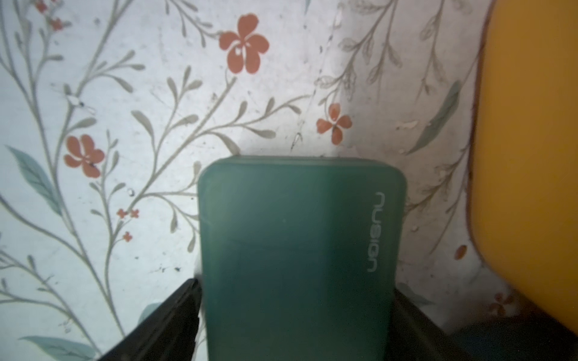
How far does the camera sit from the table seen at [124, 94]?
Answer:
8 cm
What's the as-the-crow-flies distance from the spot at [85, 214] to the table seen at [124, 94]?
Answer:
5 cm
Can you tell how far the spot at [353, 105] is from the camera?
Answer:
9 cm
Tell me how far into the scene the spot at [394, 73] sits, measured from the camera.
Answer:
9 cm
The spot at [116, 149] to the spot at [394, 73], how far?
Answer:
12 cm
